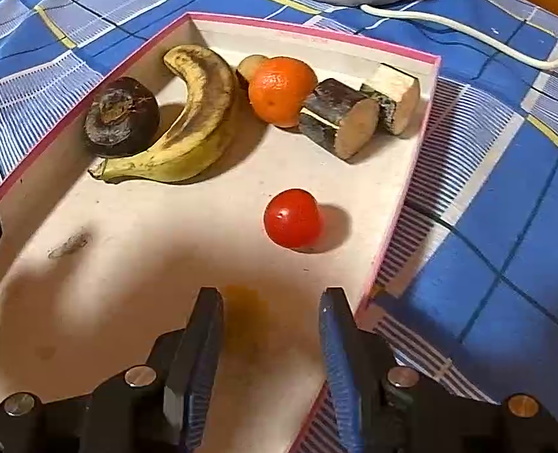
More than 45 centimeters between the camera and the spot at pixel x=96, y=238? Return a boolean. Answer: false
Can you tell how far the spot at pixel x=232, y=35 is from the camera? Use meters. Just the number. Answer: 0.264
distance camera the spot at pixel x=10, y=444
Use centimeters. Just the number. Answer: 5.3
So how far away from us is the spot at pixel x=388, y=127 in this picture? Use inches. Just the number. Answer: 8.2
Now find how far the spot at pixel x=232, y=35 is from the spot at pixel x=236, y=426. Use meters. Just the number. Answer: 0.245
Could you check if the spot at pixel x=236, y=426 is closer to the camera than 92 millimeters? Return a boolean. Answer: false
